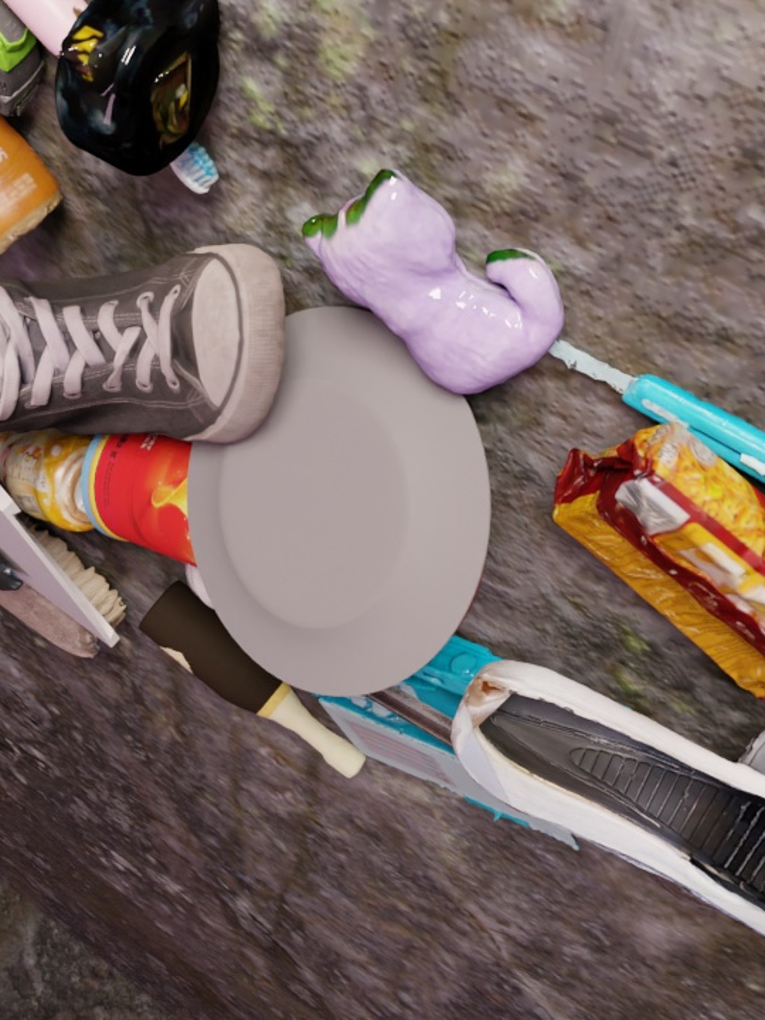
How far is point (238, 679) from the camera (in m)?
0.896
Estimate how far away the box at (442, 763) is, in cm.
78.6
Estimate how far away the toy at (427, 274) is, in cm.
50.8
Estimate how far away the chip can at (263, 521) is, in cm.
68.0
